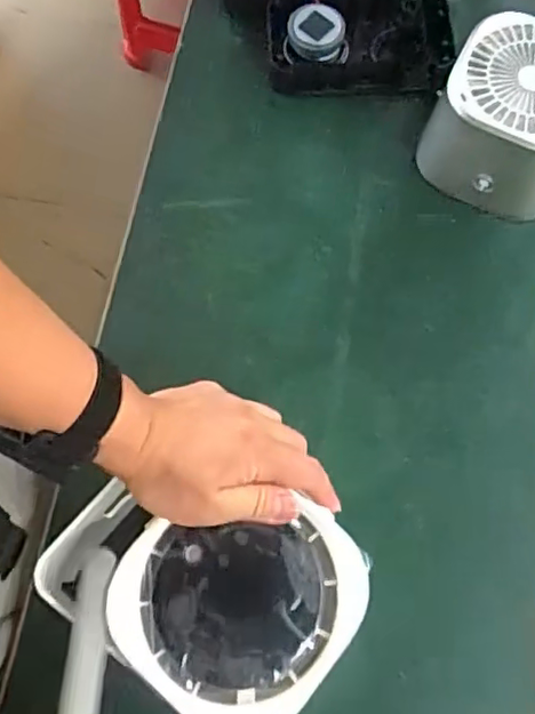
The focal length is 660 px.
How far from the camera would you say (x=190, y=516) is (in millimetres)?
403

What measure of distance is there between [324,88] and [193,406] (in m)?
0.368

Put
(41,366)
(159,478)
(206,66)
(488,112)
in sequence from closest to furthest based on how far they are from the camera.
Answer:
(41,366)
(159,478)
(488,112)
(206,66)

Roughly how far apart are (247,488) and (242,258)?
0.827 feet

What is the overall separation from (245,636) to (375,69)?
504 millimetres

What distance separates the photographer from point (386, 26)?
60.8 centimetres

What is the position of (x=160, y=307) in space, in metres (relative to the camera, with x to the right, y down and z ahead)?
(-0.093, -0.044, 0.587)

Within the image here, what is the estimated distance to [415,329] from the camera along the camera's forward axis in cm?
56.4

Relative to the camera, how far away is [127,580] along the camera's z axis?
1.395 ft

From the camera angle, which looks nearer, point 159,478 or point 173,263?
point 159,478

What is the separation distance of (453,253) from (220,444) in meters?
0.302

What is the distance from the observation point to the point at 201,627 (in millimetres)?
408

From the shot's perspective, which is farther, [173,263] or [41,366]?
[173,263]

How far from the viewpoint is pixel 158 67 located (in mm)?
1528

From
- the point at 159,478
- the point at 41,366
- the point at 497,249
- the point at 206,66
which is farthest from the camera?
the point at 206,66

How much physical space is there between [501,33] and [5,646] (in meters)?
0.624

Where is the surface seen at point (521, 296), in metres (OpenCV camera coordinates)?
(0.225, -0.054, 0.564)

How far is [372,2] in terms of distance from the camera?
1.987ft

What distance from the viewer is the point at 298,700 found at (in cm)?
40.6

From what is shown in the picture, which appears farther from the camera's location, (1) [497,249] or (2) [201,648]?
(1) [497,249]

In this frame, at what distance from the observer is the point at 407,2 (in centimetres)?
60.0

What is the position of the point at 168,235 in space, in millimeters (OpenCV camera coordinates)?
(-89, -111, 603)

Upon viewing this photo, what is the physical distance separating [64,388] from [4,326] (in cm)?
4.8
